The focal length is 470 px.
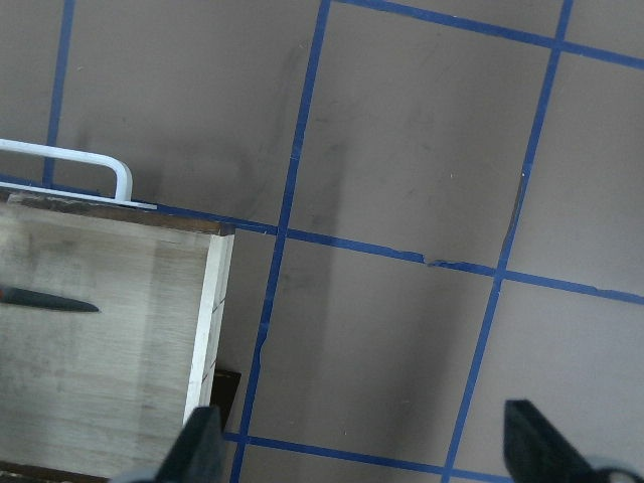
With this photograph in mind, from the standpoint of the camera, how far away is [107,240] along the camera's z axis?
0.377 metres

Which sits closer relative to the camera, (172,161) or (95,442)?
(95,442)

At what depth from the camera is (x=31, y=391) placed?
15.15 inches

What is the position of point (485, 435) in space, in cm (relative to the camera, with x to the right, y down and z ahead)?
(18.1, 22.6, 53.3)

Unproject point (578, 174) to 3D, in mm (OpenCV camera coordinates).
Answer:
(266, -68, 493)

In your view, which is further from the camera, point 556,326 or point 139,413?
point 556,326

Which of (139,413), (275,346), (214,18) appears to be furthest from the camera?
(275,346)

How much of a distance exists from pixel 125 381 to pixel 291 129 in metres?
0.281

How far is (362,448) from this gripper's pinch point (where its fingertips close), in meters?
0.413

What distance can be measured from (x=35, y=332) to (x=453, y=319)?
0.401 m

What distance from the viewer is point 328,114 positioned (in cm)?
47.7

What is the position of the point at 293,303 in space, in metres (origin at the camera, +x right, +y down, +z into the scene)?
(-0.038, 0.070, 0.505)

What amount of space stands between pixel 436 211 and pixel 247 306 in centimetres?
22.7

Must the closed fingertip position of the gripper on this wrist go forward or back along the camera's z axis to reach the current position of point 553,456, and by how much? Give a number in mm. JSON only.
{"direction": "back", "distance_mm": 47}

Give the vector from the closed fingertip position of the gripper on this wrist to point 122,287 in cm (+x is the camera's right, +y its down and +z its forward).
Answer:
(-17.9, -2.0, 21.9)

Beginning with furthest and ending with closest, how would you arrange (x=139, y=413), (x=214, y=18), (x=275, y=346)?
(x=275, y=346) → (x=214, y=18) → (x=139, y=413)

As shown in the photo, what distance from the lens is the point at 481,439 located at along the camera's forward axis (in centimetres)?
53.4

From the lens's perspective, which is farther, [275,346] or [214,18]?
[275,346]

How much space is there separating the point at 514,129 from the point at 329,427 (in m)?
0.382

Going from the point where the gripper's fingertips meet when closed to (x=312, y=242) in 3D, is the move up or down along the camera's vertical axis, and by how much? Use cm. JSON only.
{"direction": "up", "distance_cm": 5.6}

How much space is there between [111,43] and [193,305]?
28.1cm

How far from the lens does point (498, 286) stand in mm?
509

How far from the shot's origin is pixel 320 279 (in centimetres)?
50.2

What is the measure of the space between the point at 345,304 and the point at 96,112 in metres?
0.325

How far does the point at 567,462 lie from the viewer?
0.109 m

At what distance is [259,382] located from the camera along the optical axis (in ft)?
1.694

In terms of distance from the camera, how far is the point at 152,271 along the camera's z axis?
37.8 cm
